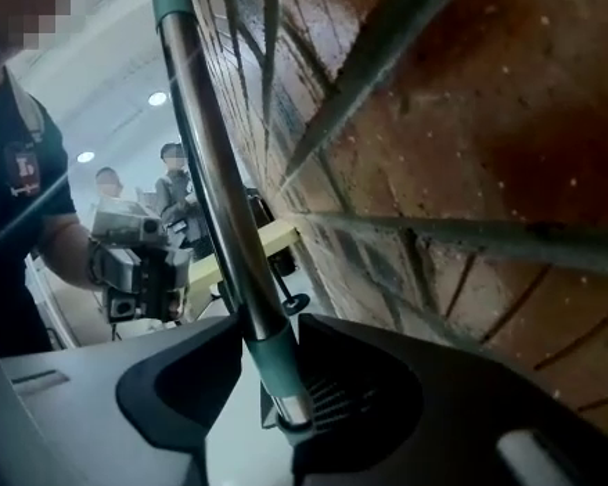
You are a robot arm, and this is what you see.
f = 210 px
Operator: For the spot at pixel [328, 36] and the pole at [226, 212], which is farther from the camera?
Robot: pole at [226, 212]
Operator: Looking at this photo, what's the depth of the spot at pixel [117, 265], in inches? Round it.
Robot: 5
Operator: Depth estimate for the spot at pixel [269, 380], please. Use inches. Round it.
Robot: 4
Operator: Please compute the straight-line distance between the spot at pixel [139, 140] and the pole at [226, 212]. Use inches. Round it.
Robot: 213
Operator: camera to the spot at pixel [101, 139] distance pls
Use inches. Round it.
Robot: 120
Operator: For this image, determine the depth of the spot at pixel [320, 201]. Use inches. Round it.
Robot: 8
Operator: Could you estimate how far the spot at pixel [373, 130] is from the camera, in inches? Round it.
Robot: 3
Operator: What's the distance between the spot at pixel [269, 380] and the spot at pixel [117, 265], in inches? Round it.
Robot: 6
